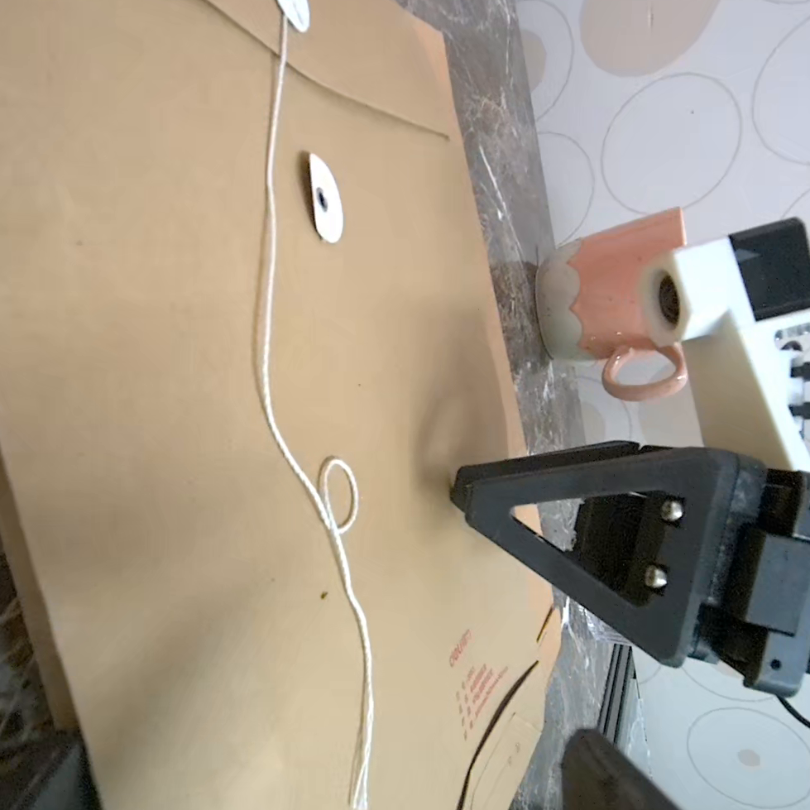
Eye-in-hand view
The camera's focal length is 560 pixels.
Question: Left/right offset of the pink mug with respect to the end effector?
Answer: right: 18.7 centimeters

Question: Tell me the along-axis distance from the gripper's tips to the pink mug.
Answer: 32.0 centimeters

